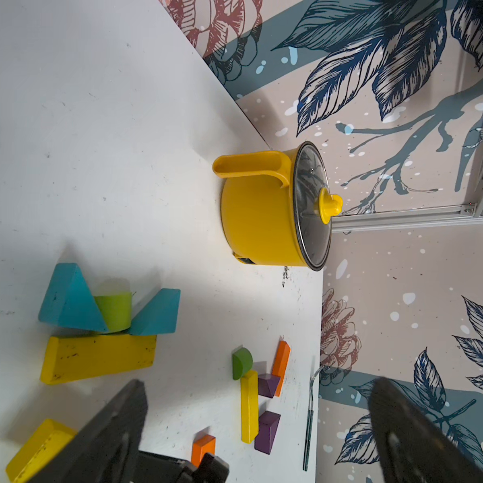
### If rows were numbered upward starting from the bottom edge, which of the yellow rectangular block @ (249, 381) or the teal triangle @ (69, 307) would be in a lower-numbered row?
A. the teal triangle
B. the yellow rectangular block
B. the yellow rectangular block

### Suppose someone insists the yellow rectangular block @ (249, 381) is not closer to the camera than the teal triangle @ (69, 307). Are they right or wrong?
A. right
B. wrong
A. right

### To back away from the teal triangle @ (69, 307), should the gripper move toward the right or left side of the image?
A. right
B. left
A. right

### Suppose the teal triangle @ (69, 307) leans over sideways onto the yellow rectangular block @ (249, 381). Which side of the teal triangle @ (69, 307) should be propped, left or right, camera's view?
A. left
B. right
B. right

